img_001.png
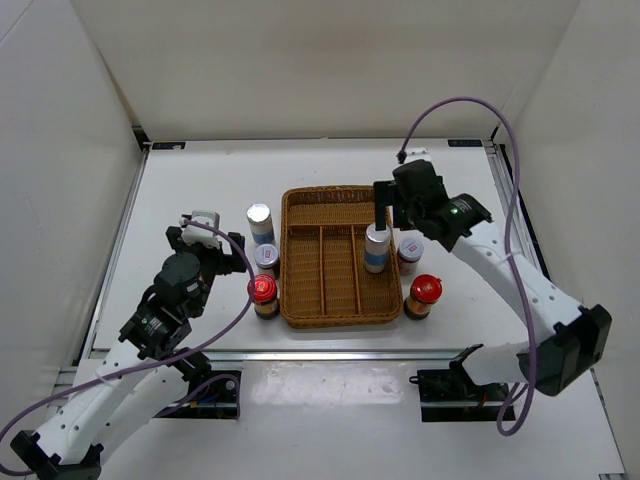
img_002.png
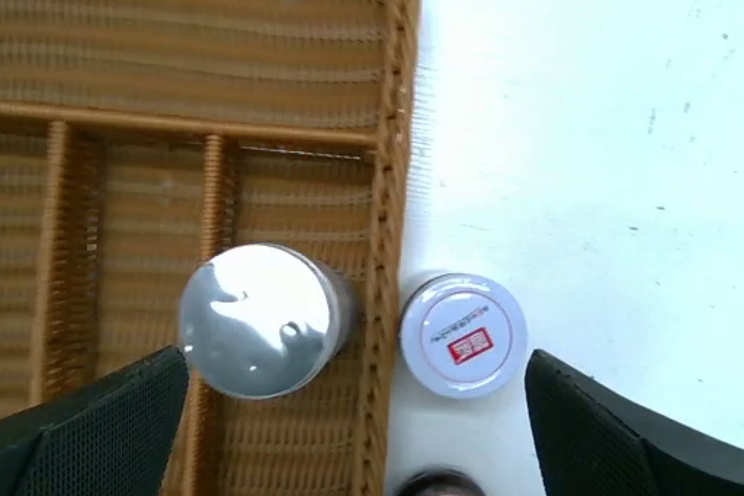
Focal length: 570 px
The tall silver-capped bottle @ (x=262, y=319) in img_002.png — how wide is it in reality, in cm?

The width of the tall silver-capped bottle @ (x=262, y=319) in img_002.png is 6.0 centimeters.

